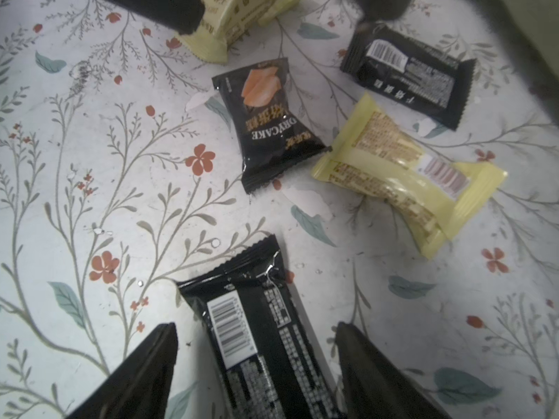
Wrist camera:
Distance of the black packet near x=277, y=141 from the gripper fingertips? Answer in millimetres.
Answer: 96 mm
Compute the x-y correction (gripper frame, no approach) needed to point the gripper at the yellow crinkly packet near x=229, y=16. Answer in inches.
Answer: Left by 0.8 in; up by 4.9 in
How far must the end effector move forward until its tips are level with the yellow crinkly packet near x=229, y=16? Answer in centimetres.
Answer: 13.2 cm
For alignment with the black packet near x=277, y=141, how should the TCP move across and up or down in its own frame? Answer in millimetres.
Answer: Right by 12 mm; up by 58 mm
